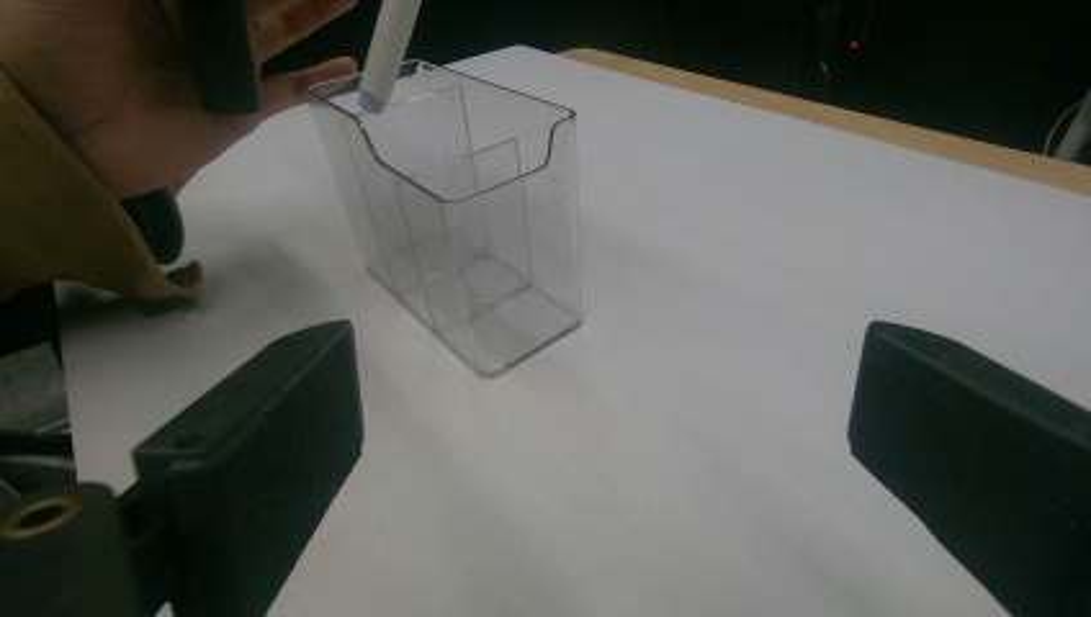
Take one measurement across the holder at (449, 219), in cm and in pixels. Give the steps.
True size ≈ 15.3 cm
Edges: (330, 82), (581, 288)
Size in the image = √((581 − 330)² + (288 − 82)²) = 325 px
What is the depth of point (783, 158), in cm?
39.9
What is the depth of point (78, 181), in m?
0.238
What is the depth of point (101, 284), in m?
0.282
